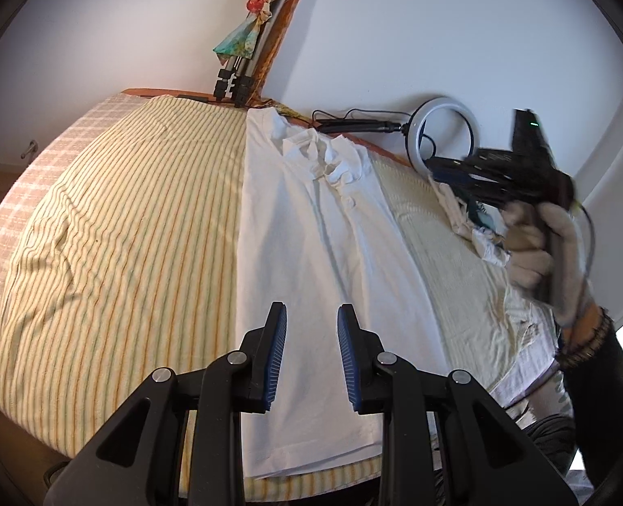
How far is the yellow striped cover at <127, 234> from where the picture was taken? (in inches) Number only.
7.4
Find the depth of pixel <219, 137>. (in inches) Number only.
13.3
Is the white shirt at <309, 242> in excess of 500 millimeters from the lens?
no
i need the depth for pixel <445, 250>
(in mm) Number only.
397
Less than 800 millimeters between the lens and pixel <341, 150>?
yes
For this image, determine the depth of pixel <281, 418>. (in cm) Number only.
14.9
